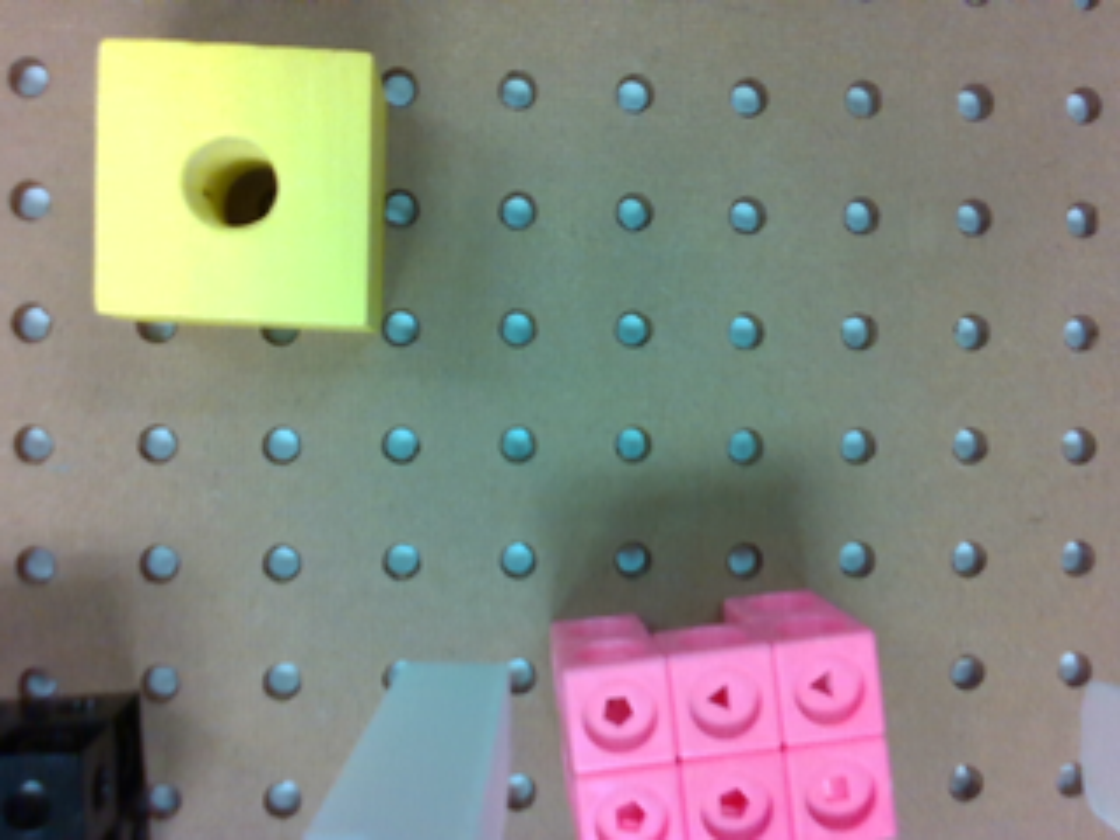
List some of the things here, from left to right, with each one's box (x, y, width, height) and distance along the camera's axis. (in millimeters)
- yellow block with hole: [94, 38, 291, 291], 224 mm
- pink building block: [553, 616, 123, 158], 203 mm
- pink building block: [570, 763, 116, 77], 200 mm
- pink building block: [654, 623, 126, 137], 201 mm
- pink building block: [679, 752, 115, 88], 204 mm
- pink building block: [724, 592, 162, 154], 202 mm
- pink building block: [788, 738, 108, 102], 204 mm

